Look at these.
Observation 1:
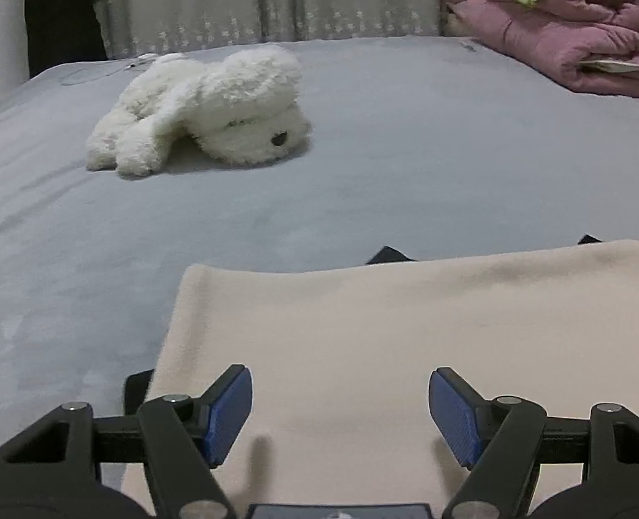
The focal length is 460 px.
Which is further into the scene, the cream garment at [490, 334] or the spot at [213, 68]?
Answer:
The spot at [213, 68]
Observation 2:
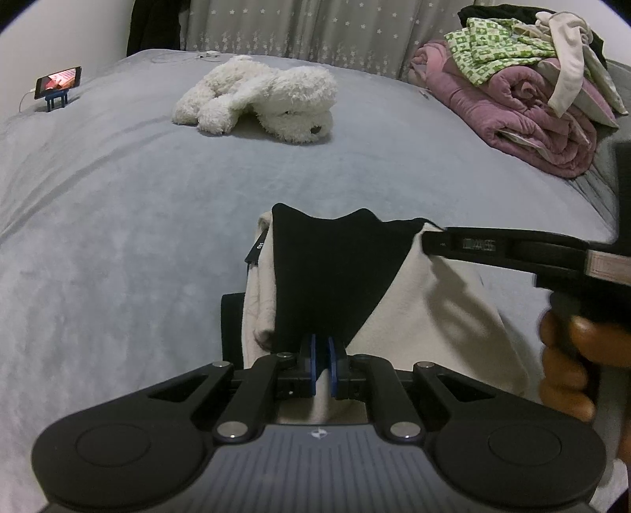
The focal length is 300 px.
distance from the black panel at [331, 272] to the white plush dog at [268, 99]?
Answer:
31.1 cm
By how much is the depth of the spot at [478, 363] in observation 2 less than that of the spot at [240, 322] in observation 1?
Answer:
5.4 cm
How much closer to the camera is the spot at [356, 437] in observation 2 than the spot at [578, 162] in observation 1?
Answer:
38.4 cm
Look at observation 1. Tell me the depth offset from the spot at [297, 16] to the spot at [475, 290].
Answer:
-182.2 cm
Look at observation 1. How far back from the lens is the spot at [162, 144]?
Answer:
45.5 cm
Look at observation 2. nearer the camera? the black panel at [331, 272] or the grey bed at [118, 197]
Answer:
The black panel
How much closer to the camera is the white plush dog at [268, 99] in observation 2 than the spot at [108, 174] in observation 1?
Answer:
11.8 cm
